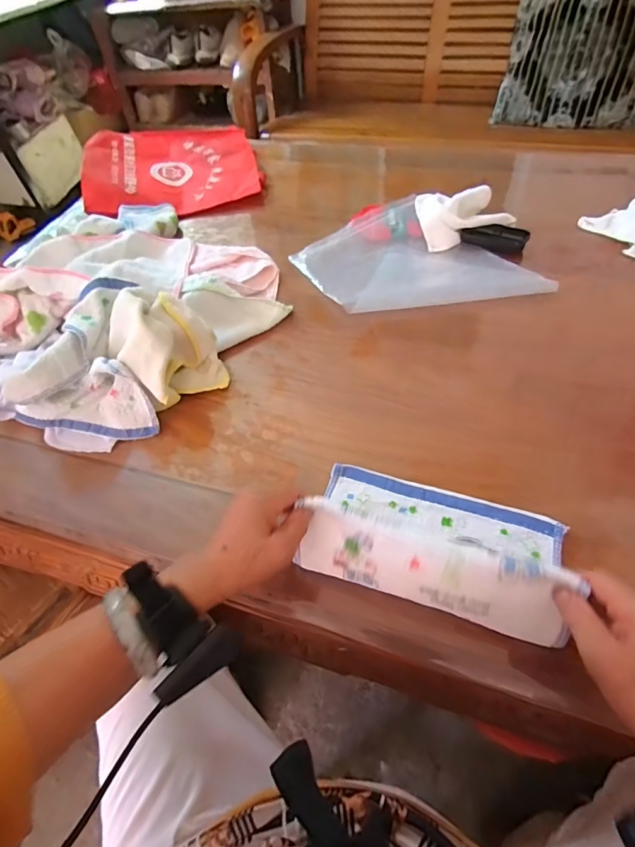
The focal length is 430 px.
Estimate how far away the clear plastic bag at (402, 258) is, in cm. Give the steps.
Opposite edges: (290, 256), (555, 290)
Actual size ≈ 45.5 cm
Size in pixels = √((555 − 290)² + (290 − 256)²) = 267 px
Depth = focal length × actual size / size in pixels = 430 × 45.5 / 267 = 73.3 cm
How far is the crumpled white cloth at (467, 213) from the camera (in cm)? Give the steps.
Opposite edges: (426, 247), (515, 217)
Actual size ≈ 16.6 cm
Size in pixels = √((515 − 426)² + (247 − 217)²) = 94 px
Depth = focal length × actual size / size in pixels = 430 × 16.6 / 94 = 75.9 cm
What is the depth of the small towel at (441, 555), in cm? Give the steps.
Opposite edges: (304, 501), (587, 594)
Actual size ≈ 29.2 cm
Size in pixels = √((587 − 304)² + (594 − 501)²) = 298 px
Depth = focal length × actual size / size in pixels = 430 × 29.2 / 298 = 42.1 cm
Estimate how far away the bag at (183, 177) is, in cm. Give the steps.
Opposite edges: (80, 181), (262, 174)
Actual size ≈ 41.2 cm
Size in pixels = √((262 − 80)² + (181 − 174)²) = 182 px
Depth = focal length × actual size / size in pixels = 430 × 41.2 / 182 = 97.3 cm
